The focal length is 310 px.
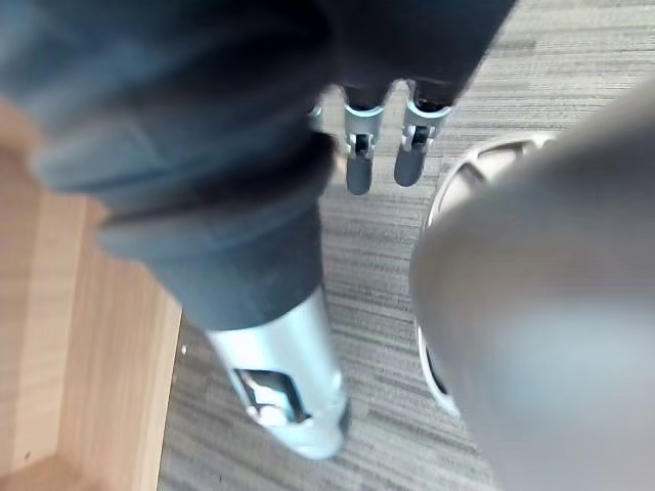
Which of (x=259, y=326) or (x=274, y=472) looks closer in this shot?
(x=259, y=326)

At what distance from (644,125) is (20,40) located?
0.132 metres

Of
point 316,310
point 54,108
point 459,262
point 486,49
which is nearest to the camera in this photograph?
point 54,108

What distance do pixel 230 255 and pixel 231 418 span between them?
2.631 ft

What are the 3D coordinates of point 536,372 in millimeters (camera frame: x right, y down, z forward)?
(54, 28, 76)

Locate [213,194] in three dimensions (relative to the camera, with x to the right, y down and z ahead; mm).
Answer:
(-20, -12, 60)

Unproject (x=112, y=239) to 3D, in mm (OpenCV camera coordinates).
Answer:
(-47, -4, 70)

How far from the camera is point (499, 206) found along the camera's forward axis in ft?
0.283

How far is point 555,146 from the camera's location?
0.082m

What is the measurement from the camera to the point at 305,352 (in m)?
0.115

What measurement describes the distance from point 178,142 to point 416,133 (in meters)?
0.128

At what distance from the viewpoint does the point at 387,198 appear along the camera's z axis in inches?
23.80

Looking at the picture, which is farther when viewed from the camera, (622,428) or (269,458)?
(269,458)

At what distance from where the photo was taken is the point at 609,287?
0.216ft

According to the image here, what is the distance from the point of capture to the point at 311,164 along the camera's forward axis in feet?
0.217

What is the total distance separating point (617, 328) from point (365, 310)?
562 millimetres

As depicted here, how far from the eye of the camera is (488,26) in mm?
62

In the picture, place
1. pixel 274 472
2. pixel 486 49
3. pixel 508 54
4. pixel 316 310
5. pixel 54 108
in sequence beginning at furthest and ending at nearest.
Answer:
pixel 274 472, pixel 508 54, pixel 316 310, pixel 486 49, pixel 54 108

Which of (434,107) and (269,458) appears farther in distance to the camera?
(269,458)

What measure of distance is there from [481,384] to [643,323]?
39 mm

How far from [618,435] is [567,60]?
2.040 feet

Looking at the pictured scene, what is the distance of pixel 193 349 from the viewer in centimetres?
79.8

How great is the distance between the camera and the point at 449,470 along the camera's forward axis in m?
0.554
